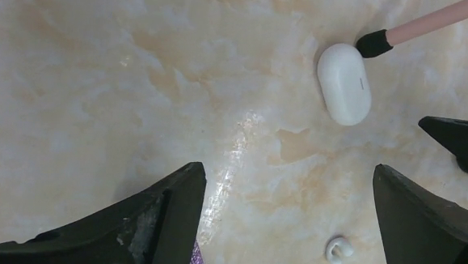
To fit around the white charging case, the fingers should spread 1.4 inches.
In the real world, the longest dimension of the white charging case is about 2.6 inches.
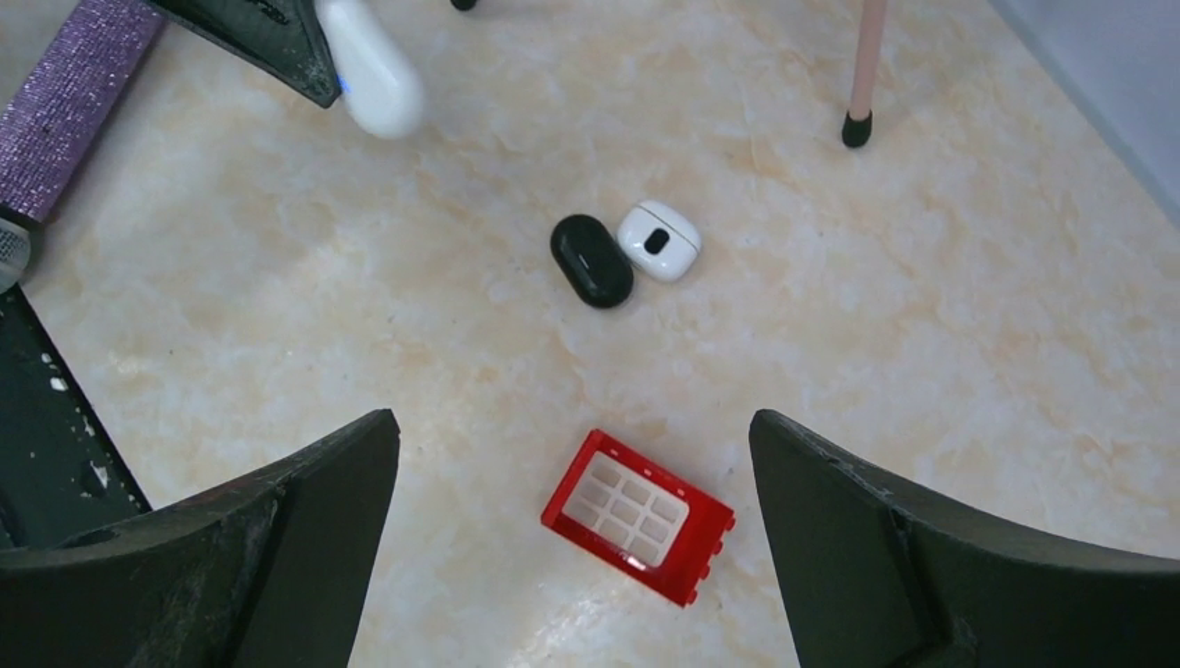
To fit around the black oval case at column 587, row 253, the fingers should spread 1.5 inches.
In the real world, the longest dimension of the black oval case at column 587, row 253 is about 2.6 inches.
